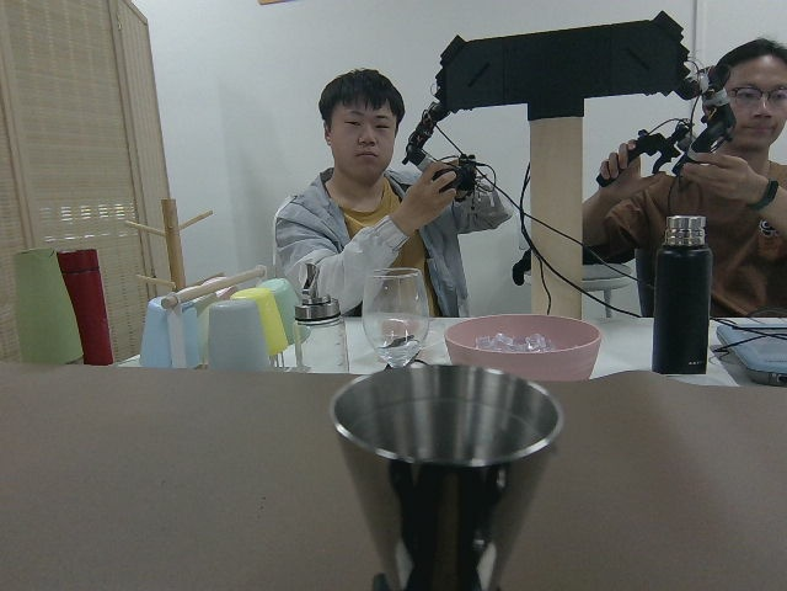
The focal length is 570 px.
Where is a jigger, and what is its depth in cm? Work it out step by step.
Pixel: (449, 532)
Opposite edges: (353, 478), (537, 478)
Apparent size = 537 − 353 = 184 px
Real size ≈ 5.7 cm
Depth = focal length × real size / apparent size = 570 × 5.7 / 184 = 17.7 cm
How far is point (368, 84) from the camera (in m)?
1.258
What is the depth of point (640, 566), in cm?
27.3
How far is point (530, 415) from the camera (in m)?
0.203
